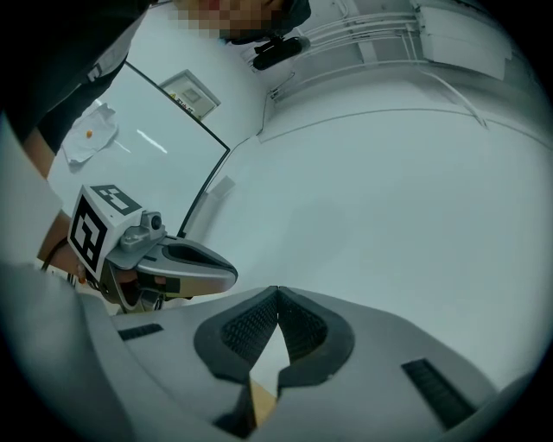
What is the distance between the camera and the spot at (258, 178)? Use a full sentence.
In this image, the depth of the spot at (258, 178) is roughly 80.2 cm.
So how far away from us is the spot at (301, 183) in this picture? Use a full sentence.
The estimated depth of the spot at (301, 183) from the camera is 57.8 cm.
Between the spot at (212, 119) and the spot at (195, 249), which is nearer the lens? Use a full sentence.
Weighing the spot at (195, 249) against the spot at (212, 119) for camera distance, the nearer is the spot at (195, 249).
Which has the lower depth value, the spot at (259, 226) or the spot at (231, 121)? Use a full sentence.
Of the spot at (259, 226) and the spot at (231, 121), the one in front from the camera's view is the spot at (259, 226).
Camera-to-spot at (156, 225) range? Use a full sentence.
In camera coordinates, the spot at (156, 225) has a depth of 12.1 cm.
How far is the spot at (156, 225) away from the spot at (258, 178)? Use a full sentence.
The straight-line distance between the spot at (156, 225) and the spot at (258, 178) is 73.8 cm.
Distance of the spot at (212, 119) relative to the spot at (259, 226)? Use a full sentence.
The Euclidean distance from the spot at (259, 226) to the spot at (212, 119) measures 102.8 cm.
